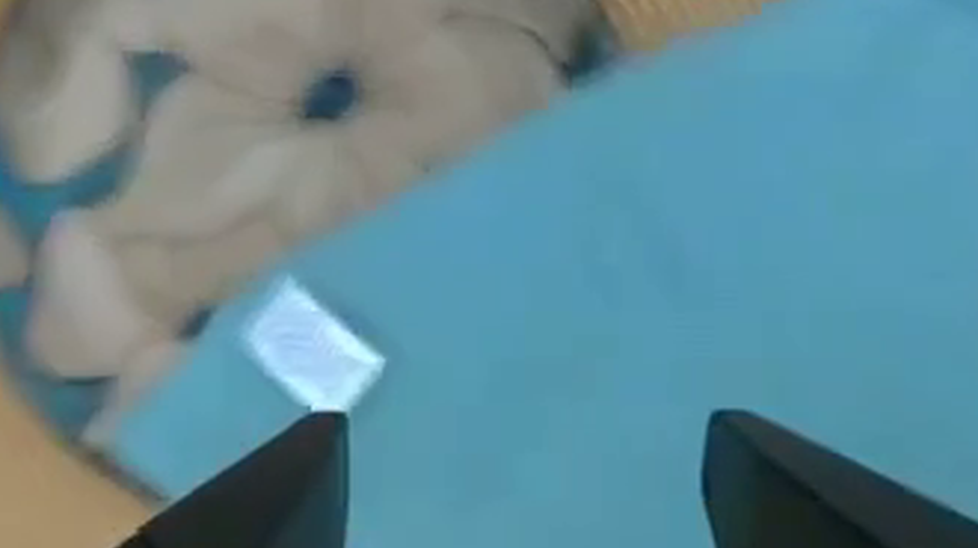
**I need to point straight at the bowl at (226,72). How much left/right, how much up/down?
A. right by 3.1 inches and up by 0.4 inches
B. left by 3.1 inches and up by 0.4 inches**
B. left by 3.1 inches and up by 0.4 inches

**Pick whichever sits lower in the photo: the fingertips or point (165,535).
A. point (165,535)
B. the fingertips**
A. point (165,535)

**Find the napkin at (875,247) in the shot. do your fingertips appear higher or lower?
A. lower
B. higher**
A. lower

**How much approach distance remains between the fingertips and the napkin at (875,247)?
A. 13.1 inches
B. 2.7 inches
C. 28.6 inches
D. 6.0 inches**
D. 6.0 inches

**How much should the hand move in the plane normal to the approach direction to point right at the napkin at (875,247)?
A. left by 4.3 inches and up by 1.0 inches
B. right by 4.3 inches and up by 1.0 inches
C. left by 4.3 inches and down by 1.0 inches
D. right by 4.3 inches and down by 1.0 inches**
D. right by 4.3 inches and down by 1.0 inches

